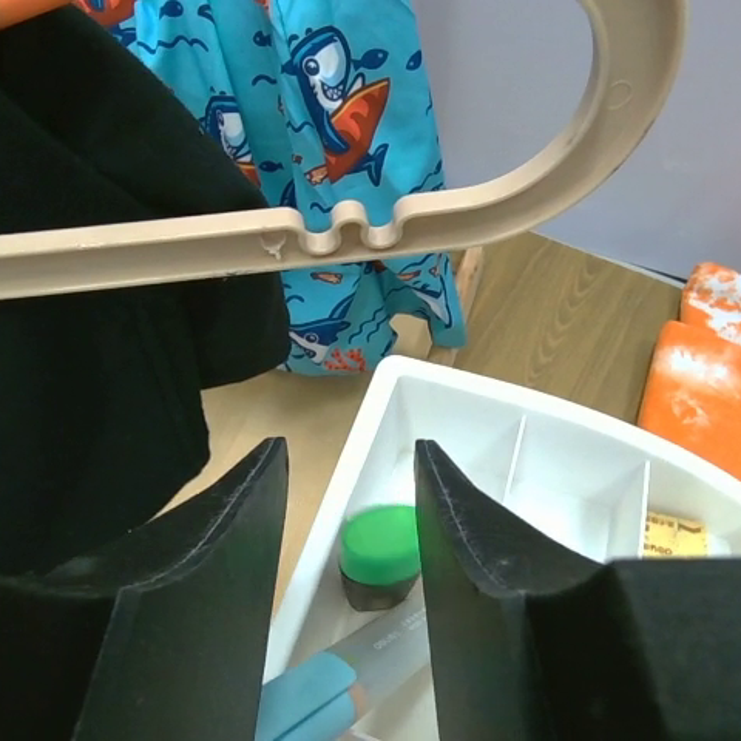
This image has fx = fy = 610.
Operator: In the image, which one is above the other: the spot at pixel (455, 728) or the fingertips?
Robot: the fingertips
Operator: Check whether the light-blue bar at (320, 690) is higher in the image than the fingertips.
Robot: no
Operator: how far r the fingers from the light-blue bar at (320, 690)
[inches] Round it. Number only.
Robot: 3
